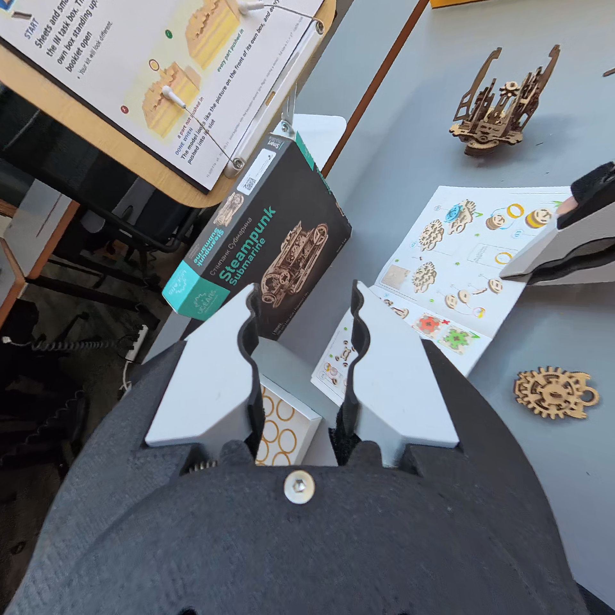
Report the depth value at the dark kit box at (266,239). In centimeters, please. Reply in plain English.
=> The estimated depth of the dark kit box at (266,239) from the camera is 26.6 cm.
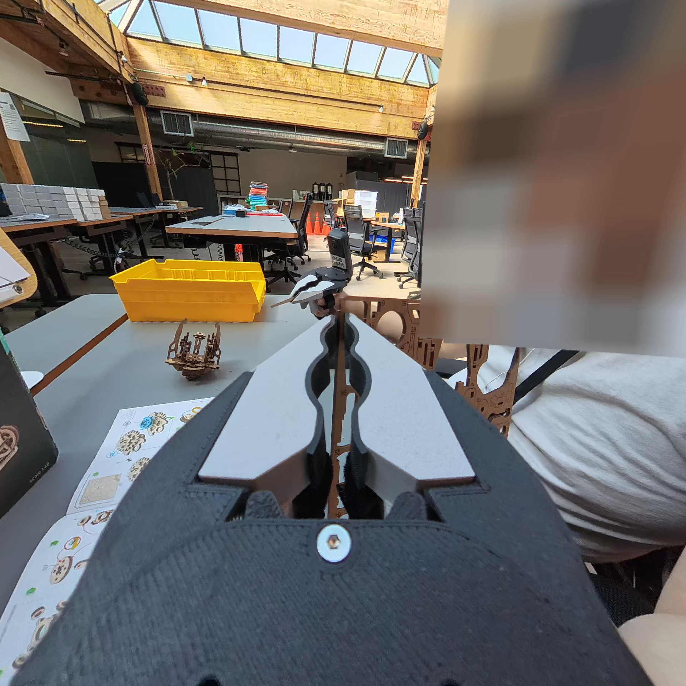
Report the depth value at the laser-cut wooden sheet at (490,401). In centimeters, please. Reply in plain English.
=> The estimated depth of the laser-cut wooden sheet at (490,401) from the camera is 18.5 cm.
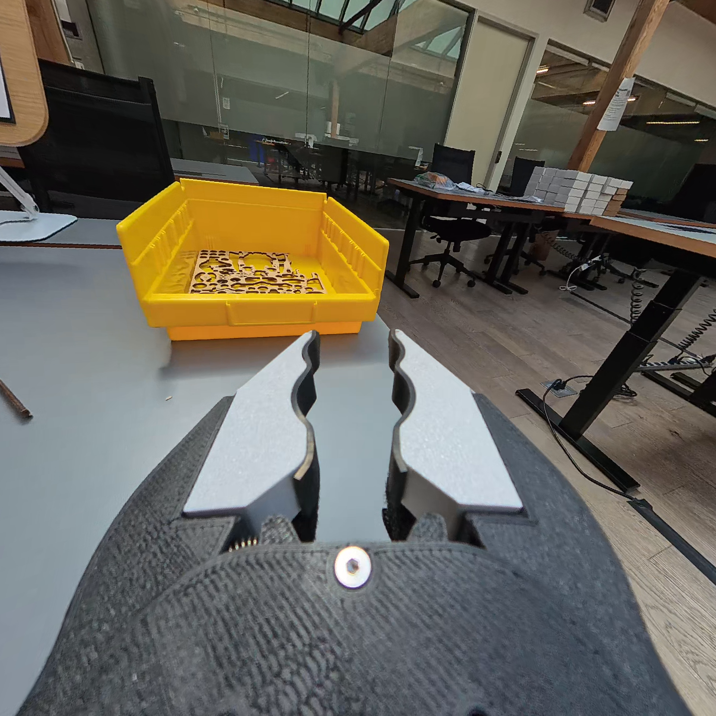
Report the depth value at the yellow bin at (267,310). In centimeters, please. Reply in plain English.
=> The estimated depth of the yellow bin at (267,310) from the camera is 27.0 cm.
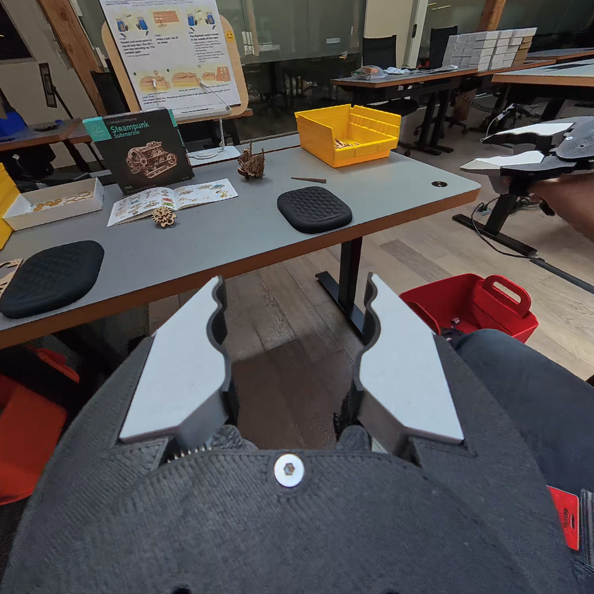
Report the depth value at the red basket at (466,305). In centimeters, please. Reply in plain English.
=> The estimated depth of the red basket at (466,305) from the camera is 116.5 cm.
